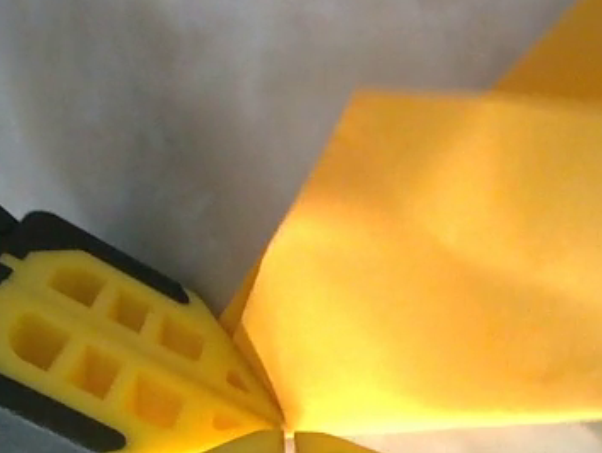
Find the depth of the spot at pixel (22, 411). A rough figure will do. 0.11 m
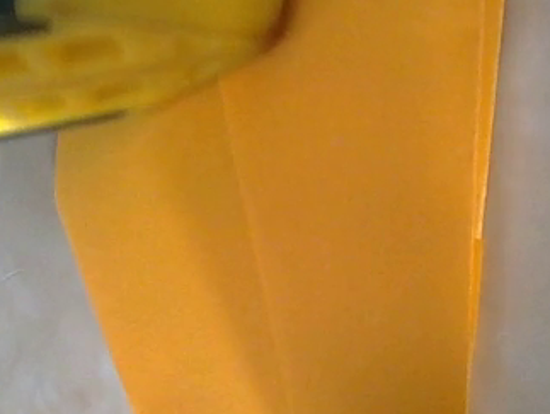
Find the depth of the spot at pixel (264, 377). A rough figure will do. 0.10 m
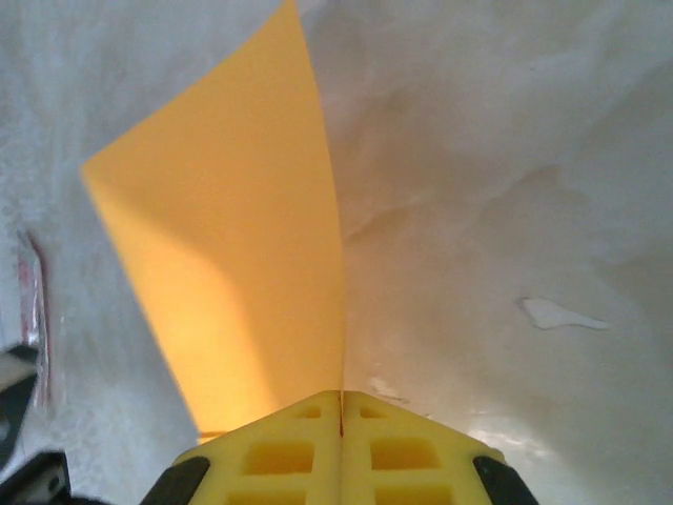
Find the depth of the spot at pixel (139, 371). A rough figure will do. 0.24 m
